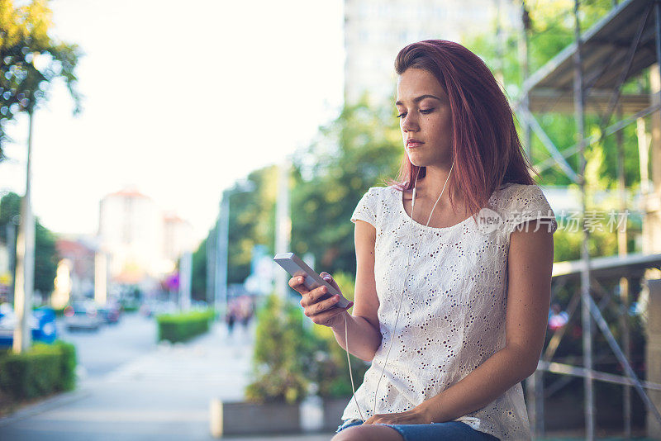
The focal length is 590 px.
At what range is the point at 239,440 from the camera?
7160mm

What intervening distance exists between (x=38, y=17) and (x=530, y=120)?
613cm

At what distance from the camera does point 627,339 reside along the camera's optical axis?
7.73 m

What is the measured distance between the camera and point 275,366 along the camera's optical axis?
771cm

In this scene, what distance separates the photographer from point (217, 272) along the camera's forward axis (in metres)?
52.2

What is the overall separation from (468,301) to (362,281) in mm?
383

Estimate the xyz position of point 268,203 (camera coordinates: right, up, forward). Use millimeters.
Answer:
(-4020, 1106, 38312)

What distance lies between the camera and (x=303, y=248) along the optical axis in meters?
19.7

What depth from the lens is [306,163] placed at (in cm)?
1975

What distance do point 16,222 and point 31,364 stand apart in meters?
4.29

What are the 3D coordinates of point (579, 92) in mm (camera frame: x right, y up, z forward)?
(2475, 1276, 5828)

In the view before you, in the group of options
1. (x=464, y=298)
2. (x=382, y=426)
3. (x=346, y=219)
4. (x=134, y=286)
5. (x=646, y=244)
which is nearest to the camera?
(x=382, y=426)

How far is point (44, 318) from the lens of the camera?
12609 millimetres

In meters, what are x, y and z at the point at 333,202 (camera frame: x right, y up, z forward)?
(0.09, 0.57, 18.97)

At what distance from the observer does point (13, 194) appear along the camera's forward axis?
158 inches

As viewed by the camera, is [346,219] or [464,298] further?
[346,219]

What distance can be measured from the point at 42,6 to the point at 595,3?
9.05 meters

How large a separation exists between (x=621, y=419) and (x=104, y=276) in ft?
186

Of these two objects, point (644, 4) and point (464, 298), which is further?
point (644, 4)

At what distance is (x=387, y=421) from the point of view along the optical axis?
4.32ft

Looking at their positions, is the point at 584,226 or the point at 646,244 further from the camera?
the point at 646,244

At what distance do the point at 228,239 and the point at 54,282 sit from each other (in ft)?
135

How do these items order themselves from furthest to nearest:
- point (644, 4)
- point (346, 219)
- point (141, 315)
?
point (141, 315) > point (346, 219) > point (644, 4)
